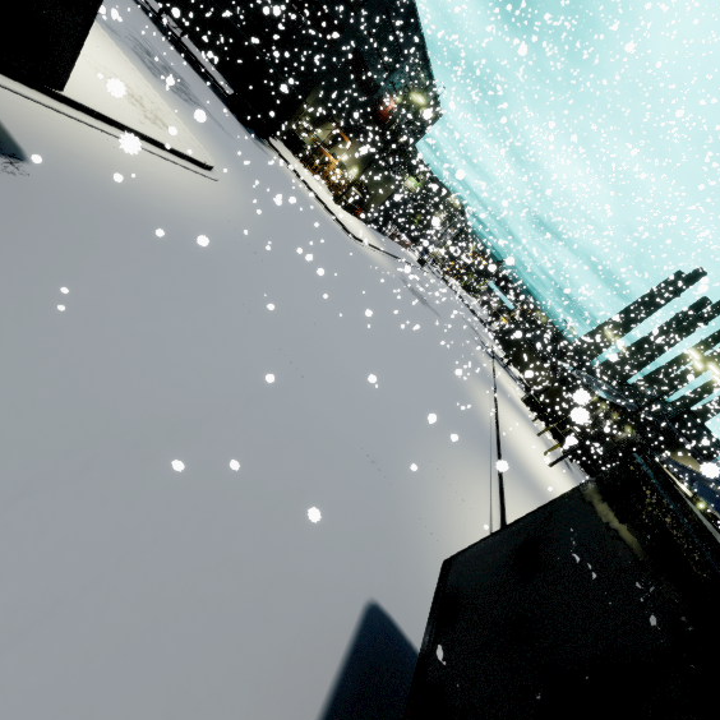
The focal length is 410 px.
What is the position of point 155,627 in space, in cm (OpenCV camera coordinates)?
(-192, 250, 370)

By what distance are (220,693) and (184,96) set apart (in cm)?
2428

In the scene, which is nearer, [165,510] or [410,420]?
[165,510]

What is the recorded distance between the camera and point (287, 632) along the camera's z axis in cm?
469

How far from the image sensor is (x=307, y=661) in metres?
4.64

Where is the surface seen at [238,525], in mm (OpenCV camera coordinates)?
(-1585, 2149, 5198)

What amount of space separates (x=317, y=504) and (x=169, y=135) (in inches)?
506

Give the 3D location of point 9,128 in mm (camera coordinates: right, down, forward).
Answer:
(-6416, -4232, 7316)

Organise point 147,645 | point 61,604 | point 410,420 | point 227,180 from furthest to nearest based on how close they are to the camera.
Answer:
point 227,180
point 410,420
point 147,645
point 61,604

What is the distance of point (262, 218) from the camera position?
15.8 metres

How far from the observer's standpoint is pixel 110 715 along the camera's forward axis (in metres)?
3.06

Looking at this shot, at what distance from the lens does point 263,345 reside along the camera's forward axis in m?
9.01

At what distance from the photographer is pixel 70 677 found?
3.03 m

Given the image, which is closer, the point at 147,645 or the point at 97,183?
the point at 147,645

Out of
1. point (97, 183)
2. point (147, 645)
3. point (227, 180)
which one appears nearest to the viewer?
point (147, 645)

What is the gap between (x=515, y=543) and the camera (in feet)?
15.6

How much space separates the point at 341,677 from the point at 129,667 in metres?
2.60

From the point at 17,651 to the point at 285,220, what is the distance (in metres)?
17.8

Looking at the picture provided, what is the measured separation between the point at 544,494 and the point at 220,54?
109 ft

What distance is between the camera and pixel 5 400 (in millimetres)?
4046

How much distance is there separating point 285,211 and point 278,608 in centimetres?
1825

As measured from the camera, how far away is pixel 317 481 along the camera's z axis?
7103mm

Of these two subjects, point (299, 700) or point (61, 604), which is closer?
point (61, 604)
